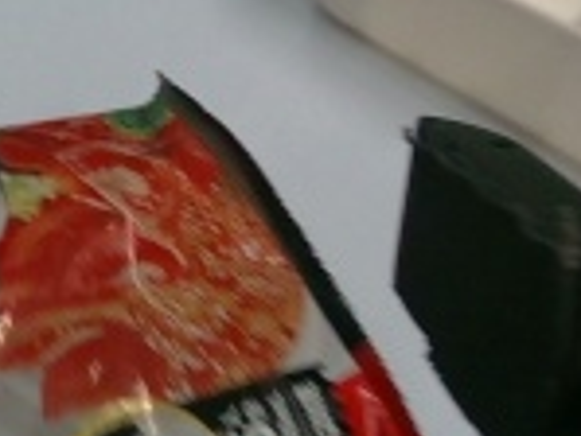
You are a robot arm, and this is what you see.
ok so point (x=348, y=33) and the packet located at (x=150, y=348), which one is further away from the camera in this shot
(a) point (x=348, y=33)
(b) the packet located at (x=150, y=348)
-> (a)
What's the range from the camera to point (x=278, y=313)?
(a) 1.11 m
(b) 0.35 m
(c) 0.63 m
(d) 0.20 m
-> (d)
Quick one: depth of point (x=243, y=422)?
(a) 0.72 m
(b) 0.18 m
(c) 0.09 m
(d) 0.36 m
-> (b)
